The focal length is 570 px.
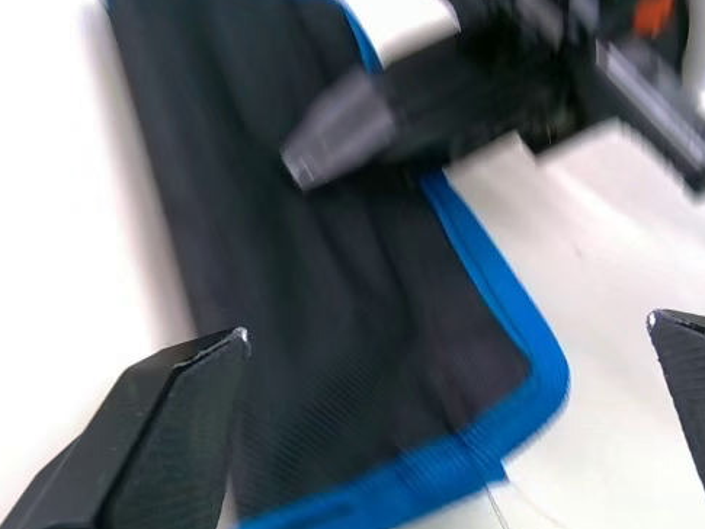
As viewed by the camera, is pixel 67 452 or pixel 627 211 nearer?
pixel 67 452

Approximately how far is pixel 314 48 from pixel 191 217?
0.082 meters

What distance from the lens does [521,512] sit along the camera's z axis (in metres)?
0.142

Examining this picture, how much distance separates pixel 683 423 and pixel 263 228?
102 mm

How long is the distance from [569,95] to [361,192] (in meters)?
0.066

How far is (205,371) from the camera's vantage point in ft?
0.267

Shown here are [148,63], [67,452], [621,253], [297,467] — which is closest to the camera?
[67,452]

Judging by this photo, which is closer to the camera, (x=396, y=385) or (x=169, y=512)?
(x=169, y=512)

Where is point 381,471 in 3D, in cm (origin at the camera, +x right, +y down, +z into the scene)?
(0.6, 4.5, 12.4)

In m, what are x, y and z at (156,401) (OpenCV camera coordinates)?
(-0.023, 0.016, 0.069)

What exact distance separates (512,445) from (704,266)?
16.8 centimetres

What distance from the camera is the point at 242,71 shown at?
17.2 centimetres

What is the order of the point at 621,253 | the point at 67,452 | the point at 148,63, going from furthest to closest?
the point at 621,253, the point at 148,63, the point at 67,452

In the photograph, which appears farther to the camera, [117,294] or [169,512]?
[117,294]

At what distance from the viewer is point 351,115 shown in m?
0.155

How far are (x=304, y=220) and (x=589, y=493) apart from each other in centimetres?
10.9

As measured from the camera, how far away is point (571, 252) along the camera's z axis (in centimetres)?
20.6

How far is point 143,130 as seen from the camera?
0.514ft

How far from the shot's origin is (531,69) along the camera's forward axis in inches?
6.17

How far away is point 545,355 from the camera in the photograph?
143mm

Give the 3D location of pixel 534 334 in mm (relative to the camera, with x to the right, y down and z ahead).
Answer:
(48, 18, 147)

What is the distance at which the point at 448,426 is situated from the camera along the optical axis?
13.3 cm
